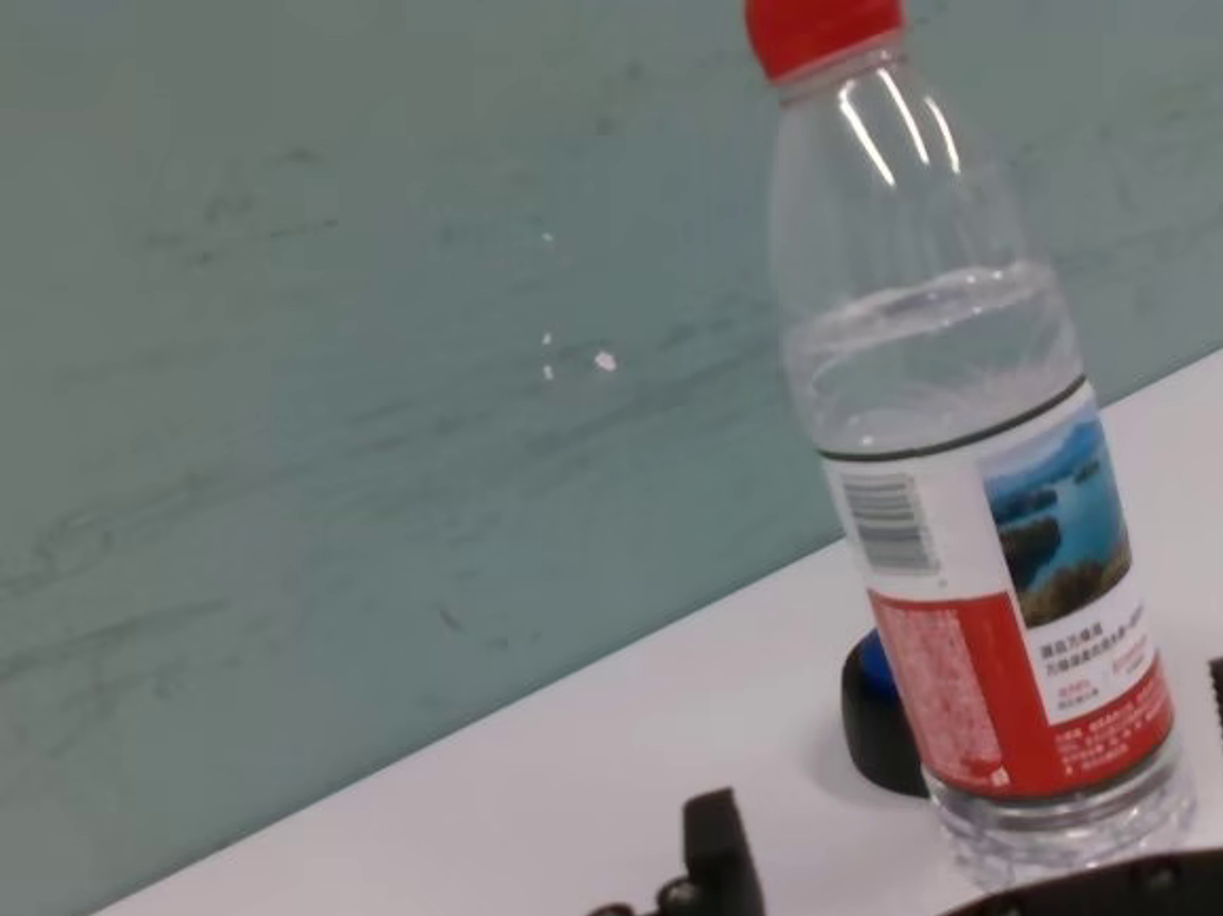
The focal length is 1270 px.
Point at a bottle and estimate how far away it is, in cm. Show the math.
Position in the image: (942, 392)
Edge pixels: (826, 468), (1086, 381)
Size in pixels = sqrt((1086 - 826)^2 + (468 - 381)^2) = 274 px
True size: about 6.1 cm
Distance from the camera = focal length * true size / size in pixels = 1270 * 6.1 / 274 = 28.3 cm
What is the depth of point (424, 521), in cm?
53.7
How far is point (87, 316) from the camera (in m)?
0.472
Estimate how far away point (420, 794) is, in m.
0.506
